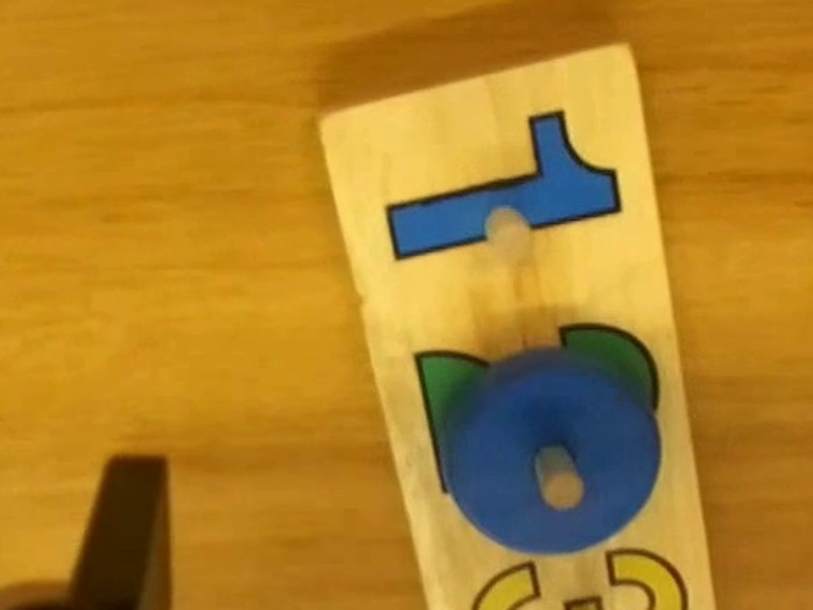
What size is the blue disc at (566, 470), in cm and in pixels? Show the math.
Actual span: about 3.8 cm
Edges: (478, 382), (623, 527)
Apparent span = sqrt((623 - 478)^2 + (527 - 382)^2) = 205 px
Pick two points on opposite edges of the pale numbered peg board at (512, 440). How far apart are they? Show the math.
Actual span: about 5.6 cm
Edges: (395, 462), (688, 409)
Apparent span = sqrt((688 - 395)^2 + (462 - 409)^2) = 298 px
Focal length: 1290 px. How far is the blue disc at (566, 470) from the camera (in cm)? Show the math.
Distance from the camera = focal length * actual span / apparent span = 1290 * 3.8 / 205 = 23.9 cm
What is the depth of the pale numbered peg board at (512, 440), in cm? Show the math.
Distance from the camera = focal length * actual span / apparent span = 1290 * 5.6 / 298 = 24.2 cm
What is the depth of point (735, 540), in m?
0.258
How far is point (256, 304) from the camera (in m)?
0.244
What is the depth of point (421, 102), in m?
0.224
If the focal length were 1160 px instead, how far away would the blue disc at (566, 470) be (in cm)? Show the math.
Distance from the camera = focal length * actual span / apparent span = 1160 * 3.8 / 205 = 21.5 cm
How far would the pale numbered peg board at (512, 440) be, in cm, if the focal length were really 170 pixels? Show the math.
Distance from the camera = focal length * actual span / apparent span = 170 * 5.6 / 298 = 3.2 cm
